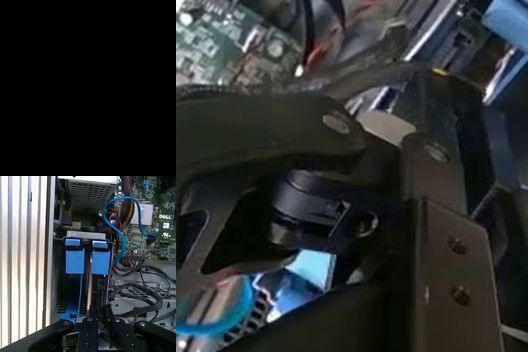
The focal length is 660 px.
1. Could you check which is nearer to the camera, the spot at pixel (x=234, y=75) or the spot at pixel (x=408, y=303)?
The spot at pixel (x=408, y=303).
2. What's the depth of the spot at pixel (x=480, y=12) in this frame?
16.0cm.
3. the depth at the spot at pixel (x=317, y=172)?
11.0cm.
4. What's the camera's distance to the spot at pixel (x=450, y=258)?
9.1cm.
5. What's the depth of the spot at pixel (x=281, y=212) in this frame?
11.0cm.
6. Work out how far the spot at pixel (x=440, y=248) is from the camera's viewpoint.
9.2cm.
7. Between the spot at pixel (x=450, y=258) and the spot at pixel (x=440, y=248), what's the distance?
0.2cm.
